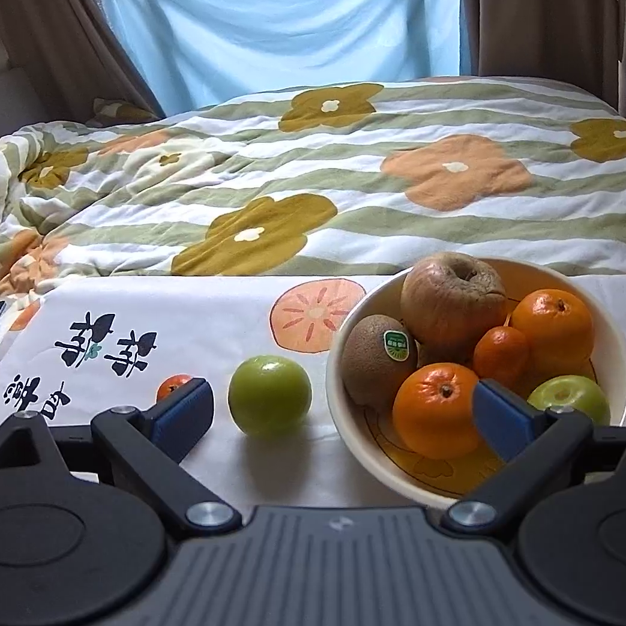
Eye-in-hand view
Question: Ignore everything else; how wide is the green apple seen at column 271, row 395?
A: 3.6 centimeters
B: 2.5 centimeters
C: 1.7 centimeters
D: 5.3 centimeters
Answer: D: 5.3 centimeters

